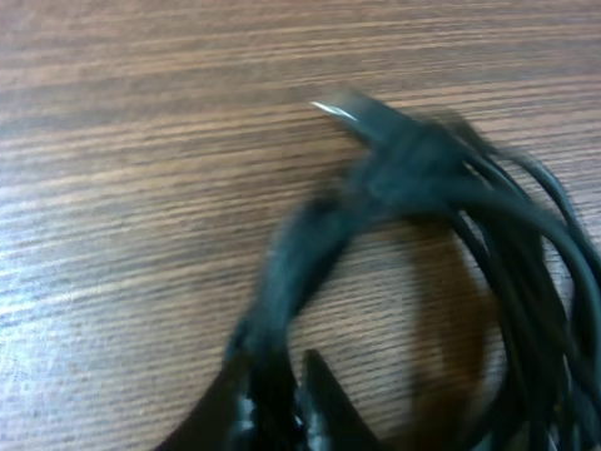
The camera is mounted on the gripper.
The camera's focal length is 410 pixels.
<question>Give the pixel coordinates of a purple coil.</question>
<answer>I don't see the purple coil anywhere in the frame.</answer>
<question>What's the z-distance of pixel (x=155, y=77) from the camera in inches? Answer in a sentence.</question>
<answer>Measured from the camera, pixel (x=155, y=77) is 4.6 in away.</answer>
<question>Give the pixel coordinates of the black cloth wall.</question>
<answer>I can't spot any black cloth wall.</answer>
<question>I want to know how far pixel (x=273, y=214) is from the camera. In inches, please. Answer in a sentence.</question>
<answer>The depth at pixel (x=273, y=214) is 4.6 in.</answer>
